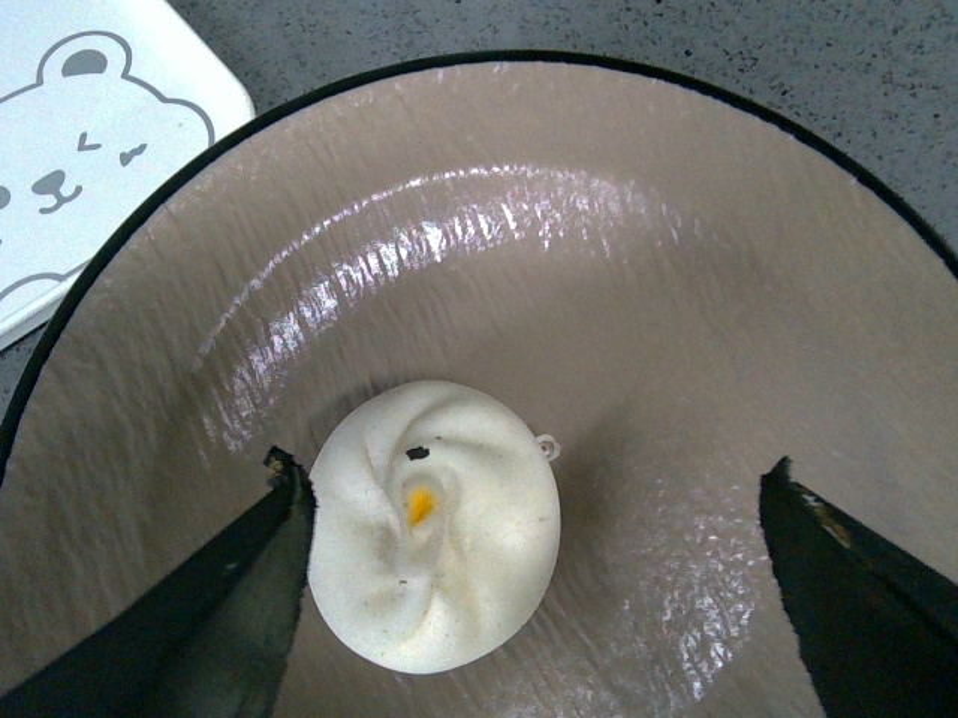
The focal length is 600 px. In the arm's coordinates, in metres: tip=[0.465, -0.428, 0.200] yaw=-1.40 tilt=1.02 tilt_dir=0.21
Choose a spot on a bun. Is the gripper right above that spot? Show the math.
Bun: pixel (436, 548)
Going straight down, the gripper lands at: (525, 524)
Gap right in the image ≈ -0.017 m
Gap up in the image ≈ -0.005 m
Image right, in the arm's axes = (cos(yaw), sin(yaw)) = (cos(-1.40), sin(-1.40)) = (0.170, -0.985)
Image up, in the arm's axes = (-sin(yaw), cos(yaw)) = (0.985, 0.170)
Move = gap right · image right + gap up · image up = -0.017 · (0.170, -0.985) + (-0.005) · (0.985, 0.170) = (-0.008, 0.016) m
Target = tip + move = (0.465, -0.428) + (-0.008, 0.016) = (0.457, -0.412) m
Length of the move = √((-0.008)² + 0.016²) = 0.018 m
Lined up (within 0.02 m)? 0.018 < 0.02, so yes
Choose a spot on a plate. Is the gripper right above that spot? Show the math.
Plate: pixel (598, 268)
Going straight down, the gripper lands at: (525, 524)
Gap right in the image ≈ 0.021 m
Gap up in the image ≈ 0.070 m
Image right, in the arm's axes = (cos(yaw), sin(yaw)) = (cos(-1.40), sin(-1.40)) = (0.170, -0.985)
Image up, in the arm's axes = (-sin(yaw), cos(yaw)) = (0.985, 0.170)
Move = gap right · image right + gap up · image up = 0.021 · (0.170, -0.985) + 0.070 · (0.985, 0.170) = (0.073, -0.009) m
Target = tip + move = (0.465, -0.428) + (0.073, -0.009) = (0.538, -0.437) m
Length of the move = √(0.073² + (-0.009)²) = 0.074 m
Lined up (within 0.02 m)? 0.074 ≥ 0.02, so no
